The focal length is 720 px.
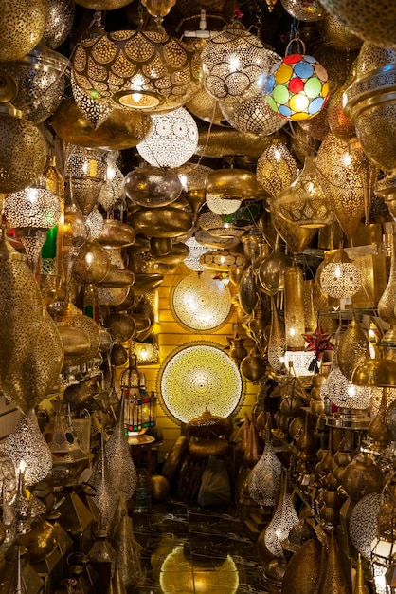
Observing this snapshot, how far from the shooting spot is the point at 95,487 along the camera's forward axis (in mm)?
4371

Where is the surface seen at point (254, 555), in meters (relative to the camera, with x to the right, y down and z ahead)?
(0.46, 2.12, 5.91)

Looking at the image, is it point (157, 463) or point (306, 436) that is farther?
point (157, 463)

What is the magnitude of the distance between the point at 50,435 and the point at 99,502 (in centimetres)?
128

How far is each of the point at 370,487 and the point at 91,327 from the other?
104 centimetres

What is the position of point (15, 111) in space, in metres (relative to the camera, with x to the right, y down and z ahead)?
(-0.27, -0.28, 1.08)

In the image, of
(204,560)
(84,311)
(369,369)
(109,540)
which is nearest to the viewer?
(369,369)

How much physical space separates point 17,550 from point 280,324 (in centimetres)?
304

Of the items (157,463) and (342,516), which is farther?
(157,463)

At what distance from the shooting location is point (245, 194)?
2.55 meters

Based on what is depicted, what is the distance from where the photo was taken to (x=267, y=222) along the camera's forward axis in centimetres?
412

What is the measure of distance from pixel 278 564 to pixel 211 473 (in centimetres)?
278

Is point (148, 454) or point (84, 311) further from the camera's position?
point (148, 454)

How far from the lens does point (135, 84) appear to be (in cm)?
126

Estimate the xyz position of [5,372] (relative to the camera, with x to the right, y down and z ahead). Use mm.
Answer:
(-313, 122, 1170)

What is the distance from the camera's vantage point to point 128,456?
4734 mm

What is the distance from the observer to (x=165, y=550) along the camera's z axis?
603 cm

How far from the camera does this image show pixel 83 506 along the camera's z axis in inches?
153

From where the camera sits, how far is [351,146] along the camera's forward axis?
1.49 meters

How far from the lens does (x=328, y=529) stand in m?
3.07

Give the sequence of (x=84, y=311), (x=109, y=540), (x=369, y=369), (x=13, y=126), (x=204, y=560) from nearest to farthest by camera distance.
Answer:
(x=13, y=126)
(x=369, y=369)
(x=84, y=311)
(x=109, y=540)
(x=204, y=560)

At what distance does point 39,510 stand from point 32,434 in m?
0.36

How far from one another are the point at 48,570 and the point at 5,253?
225cm
